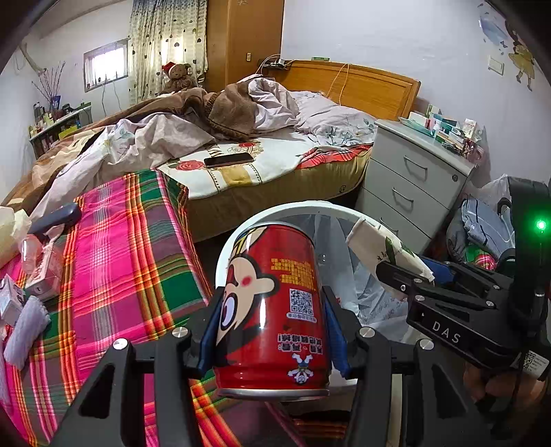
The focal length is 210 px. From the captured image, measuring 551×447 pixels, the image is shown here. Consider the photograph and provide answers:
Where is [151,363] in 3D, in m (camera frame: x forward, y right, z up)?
(0.061, -0.046, -0.048)

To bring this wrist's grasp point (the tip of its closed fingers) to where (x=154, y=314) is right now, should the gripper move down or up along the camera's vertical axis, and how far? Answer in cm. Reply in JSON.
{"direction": "down", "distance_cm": 3.8}

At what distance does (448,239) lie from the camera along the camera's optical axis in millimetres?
383

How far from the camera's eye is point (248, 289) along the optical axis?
0.301 ft

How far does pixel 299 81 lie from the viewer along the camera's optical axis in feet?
4.271

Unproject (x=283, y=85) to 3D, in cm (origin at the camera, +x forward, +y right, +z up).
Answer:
(145.4, 9.6, 128.8)

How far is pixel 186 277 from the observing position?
0.676 ft

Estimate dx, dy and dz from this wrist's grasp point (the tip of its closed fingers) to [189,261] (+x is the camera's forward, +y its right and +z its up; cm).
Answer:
(9.3, -9.2, 0.8)

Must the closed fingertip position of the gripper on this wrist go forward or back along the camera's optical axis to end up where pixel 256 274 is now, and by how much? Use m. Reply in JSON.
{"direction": "back", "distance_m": 0.035}

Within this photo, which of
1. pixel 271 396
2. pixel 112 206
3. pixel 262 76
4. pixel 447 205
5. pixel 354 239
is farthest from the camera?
pixel 262 76

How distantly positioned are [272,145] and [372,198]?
1.509ft

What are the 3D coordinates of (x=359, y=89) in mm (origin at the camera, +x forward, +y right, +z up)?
(932, 504, 859)

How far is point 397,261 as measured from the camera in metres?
0.151

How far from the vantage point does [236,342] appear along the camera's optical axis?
0.250 ft

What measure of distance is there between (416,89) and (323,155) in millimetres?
682

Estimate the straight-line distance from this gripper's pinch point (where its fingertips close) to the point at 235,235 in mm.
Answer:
125

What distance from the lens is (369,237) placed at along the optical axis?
165 mm

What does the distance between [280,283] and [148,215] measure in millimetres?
261

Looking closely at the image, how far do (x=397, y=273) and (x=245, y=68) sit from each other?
6.714ft

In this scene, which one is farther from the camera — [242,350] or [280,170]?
[280,170]

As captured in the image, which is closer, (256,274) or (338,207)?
(256,274)

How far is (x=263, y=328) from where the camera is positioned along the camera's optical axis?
7.8 centimetres

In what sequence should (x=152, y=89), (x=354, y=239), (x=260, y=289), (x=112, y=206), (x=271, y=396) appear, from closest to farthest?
(x=271, y=396) < (x=260, y=289) < (x=354, y=239) < (x=112, y=206) < (x=152, y=89)

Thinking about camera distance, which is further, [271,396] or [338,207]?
[338,207]

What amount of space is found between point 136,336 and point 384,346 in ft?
0.640

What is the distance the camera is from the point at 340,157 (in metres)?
0.737

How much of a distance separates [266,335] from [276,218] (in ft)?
0.716
